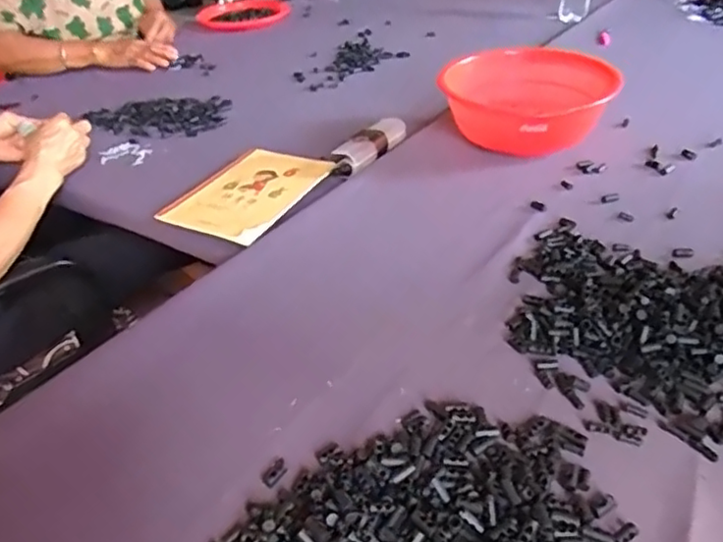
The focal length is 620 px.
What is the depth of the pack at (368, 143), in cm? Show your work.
Edge pixels: (332, 173), (405, 123)
Physical span ≈ 12.6 cm
Span in pixels = sqrt((405 - 332)^2 + (173 - 123)^2) = 88 px
Distance from the camera = focal length * physical span / span in pixels = 620 * 12.6 / 88 = 88.8 cm
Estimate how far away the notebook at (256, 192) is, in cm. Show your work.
Edge pixels: (154, 217), (335, 163)
Physical span ≈ 25.0 cm
Span in pixels = sqrt((335 - 154)^2 + (217 - 163)^2) = 189 px
Distance from the camera = focal length * physical span / span in pixels = 620 * 25.0 / 189 = 82.0 cm
